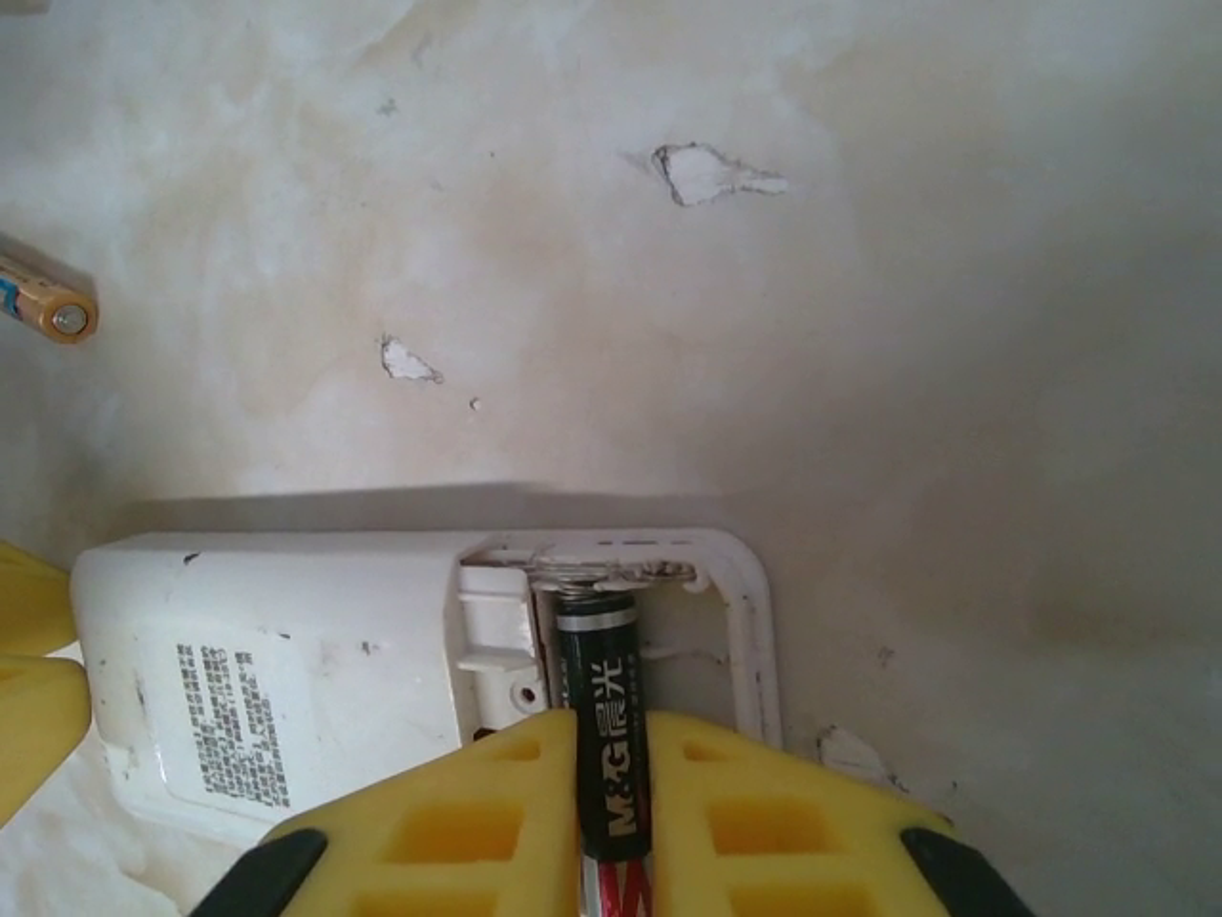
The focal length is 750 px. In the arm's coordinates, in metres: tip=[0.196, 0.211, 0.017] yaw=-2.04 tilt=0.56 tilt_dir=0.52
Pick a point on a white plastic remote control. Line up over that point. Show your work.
White plastic remote control: at (285, 671)
Spot straight below the gripper: (616, 750)
Error right in the picture ≈ -0.050 m
Error up in the picture ≈ 0.004 m
Picture right, in the arm's axes = (cos(yaw), sin(yaw)) = (cos(-2.04), sin(-2.04)) = (-0.452, -0.892)
Picture up, in the arm's axes = (-sin(yaw), cos(yaw)) = (0.892, -0.452)
Move = error right · picture right + error up · picture up = -0.050 · (-0.452, -0.892) + 0.004 · (0.892, -0.452) = (0.026, 0.043) m
Target = tip + move = (0.196, 0.211) + (0.026, 0.043) = (0.222, 0.254) m
Distance to move = √(0.026² + 0.043²) = 0.050 m
Lined up already (within 0.02 m)? 0.050 ≥ 0.02, so no
